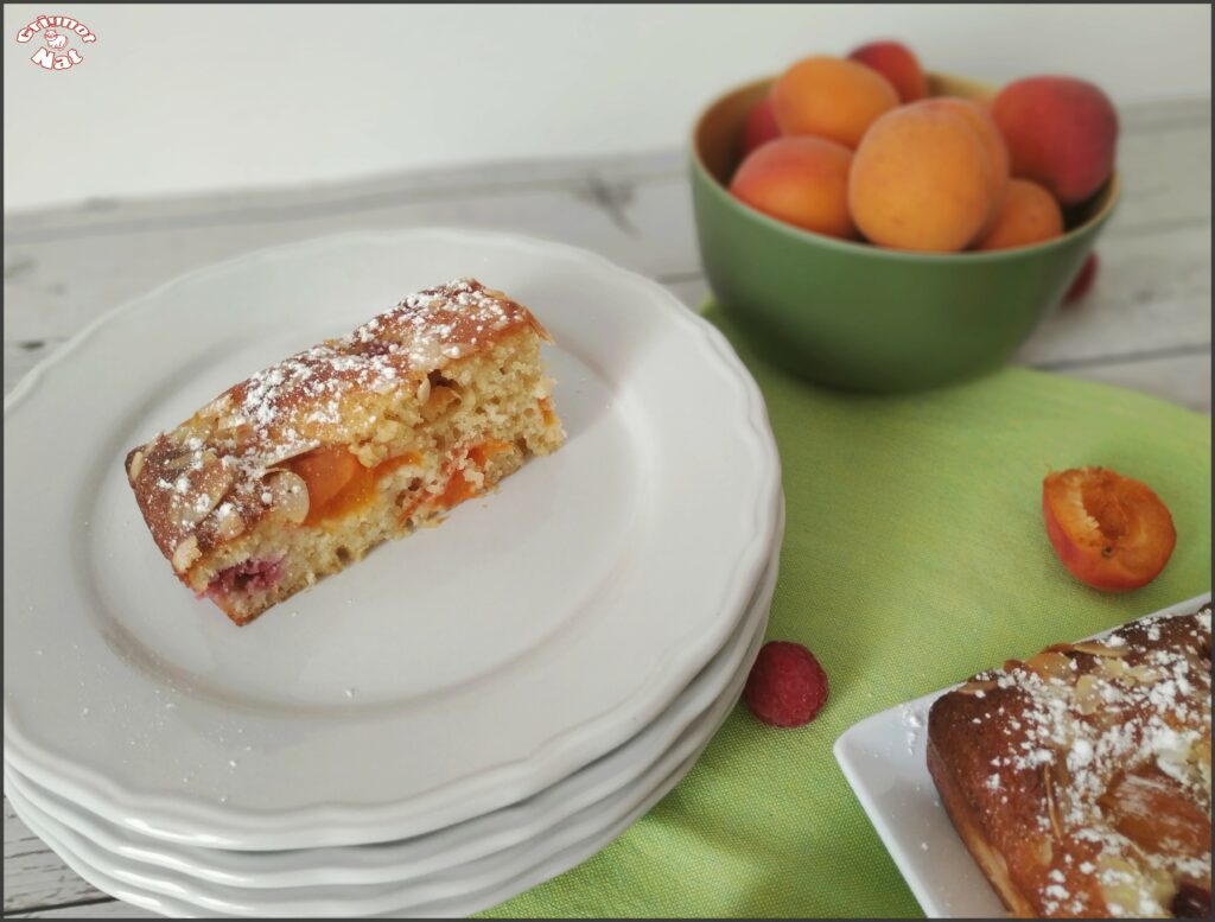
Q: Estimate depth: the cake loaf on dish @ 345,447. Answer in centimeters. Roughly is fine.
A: About 43 centimeters
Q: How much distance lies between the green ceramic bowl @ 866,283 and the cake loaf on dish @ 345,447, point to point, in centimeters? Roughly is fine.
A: About 17 centimeters
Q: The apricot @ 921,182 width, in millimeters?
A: About 45 millimeters
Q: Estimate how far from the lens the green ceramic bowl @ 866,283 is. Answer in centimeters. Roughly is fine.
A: About 47 centimeters
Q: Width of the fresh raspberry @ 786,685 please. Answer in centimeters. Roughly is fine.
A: About 2 centimeters
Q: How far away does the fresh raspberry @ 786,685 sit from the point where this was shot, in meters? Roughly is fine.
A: About 0.40 meters
